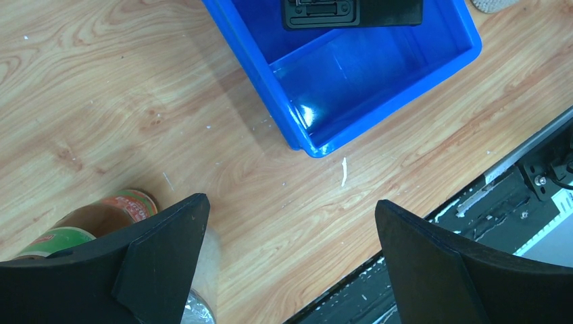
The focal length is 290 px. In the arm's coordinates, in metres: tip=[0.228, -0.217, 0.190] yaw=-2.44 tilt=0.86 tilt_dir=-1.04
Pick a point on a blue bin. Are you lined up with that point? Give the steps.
Blue bin: pixel (335, 77)
Where the gripper would land if lowered vertically: (261, 176)
Offset right in the image ≈ 0.081 m
Offset up in the image ≈ 0.113 m
Image right, in the arm's axes = (cos(yaw), sin(yaw)) = (cos(-2.44), sin(-2.44)) = (-0.764, -0.645)
Image up, in the arm's axes = (-sin(yaw), cos(yaw)) = (0.645, -0.764)
Move = offset right * image right + offset up * image up = 0.081 * (-0.764, -0.645) + 0.113 * (0.645, -0.764) = (0.011, -0.139) m
Goal = tip + move = (0.228, -0.217) + (0.011, -0.139) = (0.239, -0.356) m
Length of the move = sqrt(0.011^2 + (-0.139)^2) = 0.139 m
Lined up (within 0.02 m)? 0.139 >= 0.02, so no
